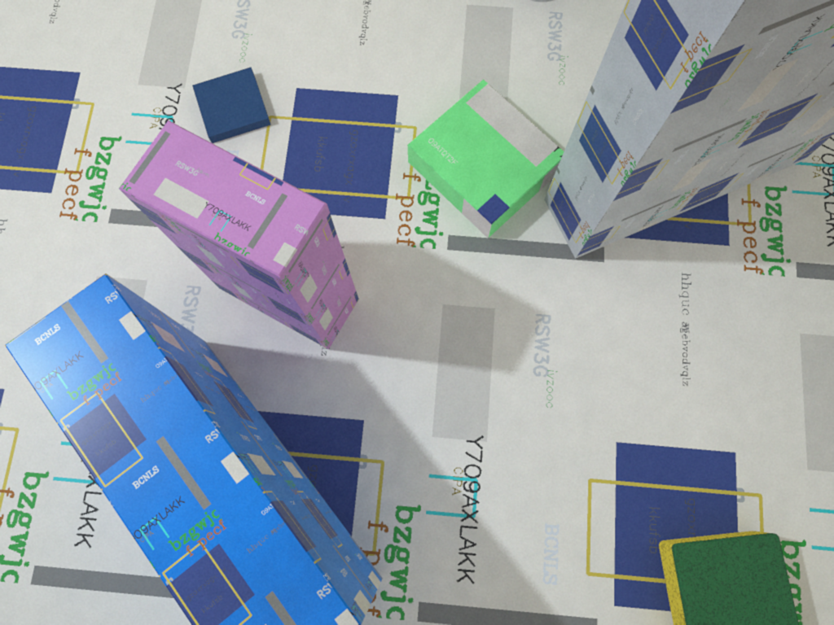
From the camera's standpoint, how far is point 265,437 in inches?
16.33

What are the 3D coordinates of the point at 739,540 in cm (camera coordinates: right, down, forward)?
(19.6, 13.9, 41.6)

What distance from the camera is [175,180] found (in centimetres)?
32.8

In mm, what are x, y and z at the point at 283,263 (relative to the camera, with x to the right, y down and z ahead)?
(-62, -23, 317)

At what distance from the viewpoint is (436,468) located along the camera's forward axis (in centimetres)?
45.8

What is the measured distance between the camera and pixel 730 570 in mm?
412

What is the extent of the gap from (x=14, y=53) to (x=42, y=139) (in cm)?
8.3

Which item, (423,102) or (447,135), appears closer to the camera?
(447,135)

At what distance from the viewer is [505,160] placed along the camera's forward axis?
0.48 m

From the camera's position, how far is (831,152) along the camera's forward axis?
1.687ft

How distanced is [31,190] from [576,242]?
0.40 metres

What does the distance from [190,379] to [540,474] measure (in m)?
0.24

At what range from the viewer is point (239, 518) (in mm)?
299

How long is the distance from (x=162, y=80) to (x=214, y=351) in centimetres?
22.4

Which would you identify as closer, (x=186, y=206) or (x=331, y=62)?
(x=186, y=206)

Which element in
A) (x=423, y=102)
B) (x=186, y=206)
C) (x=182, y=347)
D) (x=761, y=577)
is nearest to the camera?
(x=186, y=206)

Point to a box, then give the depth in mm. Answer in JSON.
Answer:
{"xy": [485, 158], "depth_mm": 485}

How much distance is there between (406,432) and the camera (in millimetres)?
465
